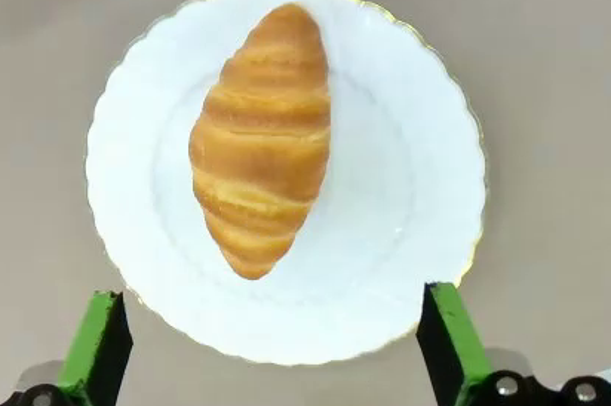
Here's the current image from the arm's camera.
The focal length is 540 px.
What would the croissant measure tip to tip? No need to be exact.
Around 122 mm, longest side.
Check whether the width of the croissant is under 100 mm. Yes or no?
yes
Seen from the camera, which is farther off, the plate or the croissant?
The plate, I'd say.
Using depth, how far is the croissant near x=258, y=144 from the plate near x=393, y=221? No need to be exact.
It comes to 93 mm.
